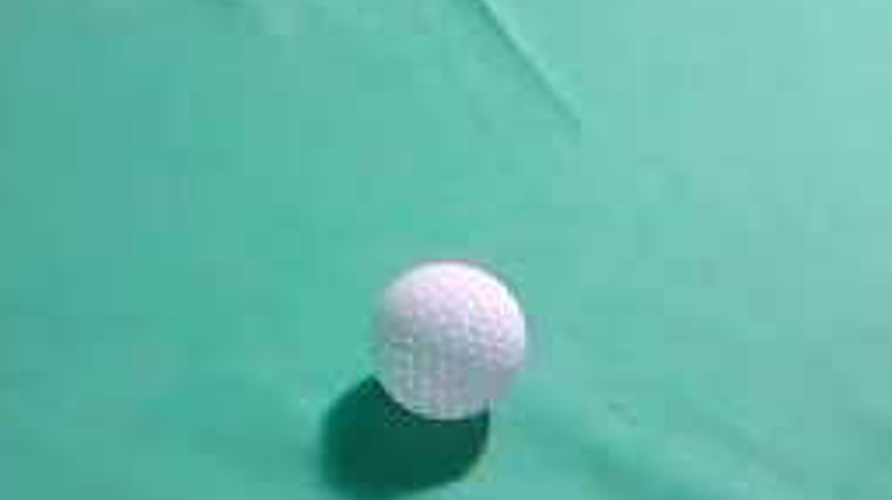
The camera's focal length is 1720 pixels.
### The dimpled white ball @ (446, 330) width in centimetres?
3.8 centimeters.

